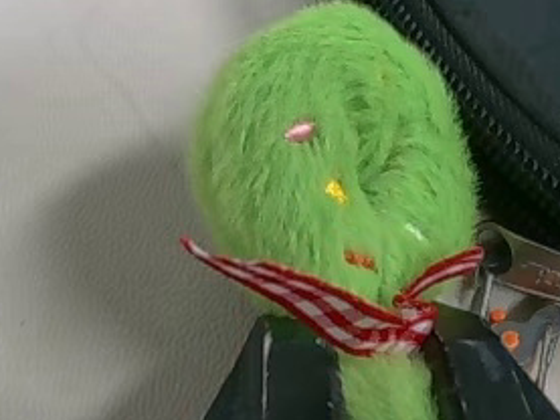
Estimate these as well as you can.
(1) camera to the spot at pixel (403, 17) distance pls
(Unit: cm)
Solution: 12.8
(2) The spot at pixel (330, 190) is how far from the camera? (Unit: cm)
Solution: 9.0
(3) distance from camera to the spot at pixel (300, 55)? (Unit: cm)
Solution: 9.8
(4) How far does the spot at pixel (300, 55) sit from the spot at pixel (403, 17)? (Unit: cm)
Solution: 3.6
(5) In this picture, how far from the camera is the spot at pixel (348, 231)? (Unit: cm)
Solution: 8.7
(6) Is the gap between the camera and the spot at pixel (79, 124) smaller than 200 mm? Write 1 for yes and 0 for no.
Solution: 1
